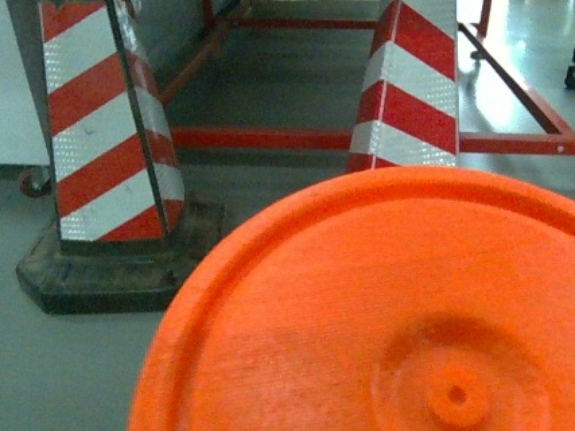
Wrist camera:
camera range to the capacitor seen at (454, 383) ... 3 in.
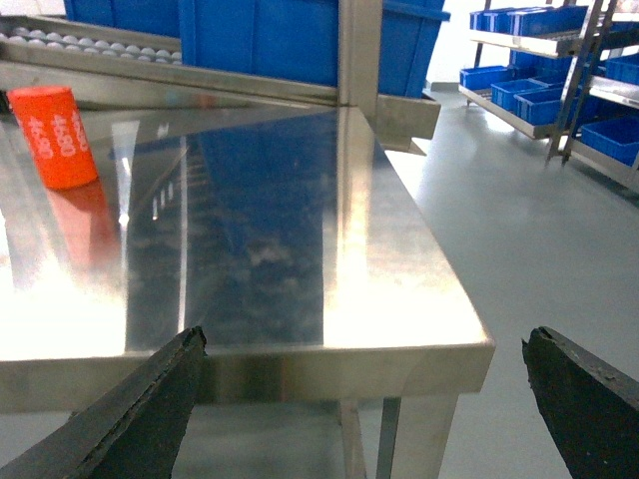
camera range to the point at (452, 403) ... 9 in.
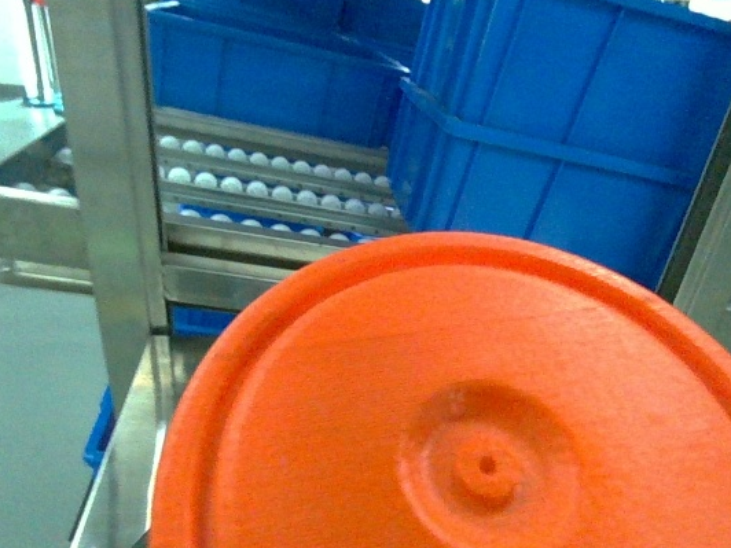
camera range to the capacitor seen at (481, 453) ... 3 in.
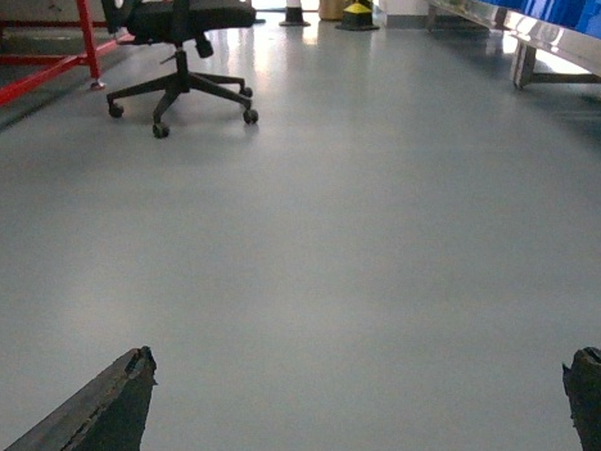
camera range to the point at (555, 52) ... 78 in.
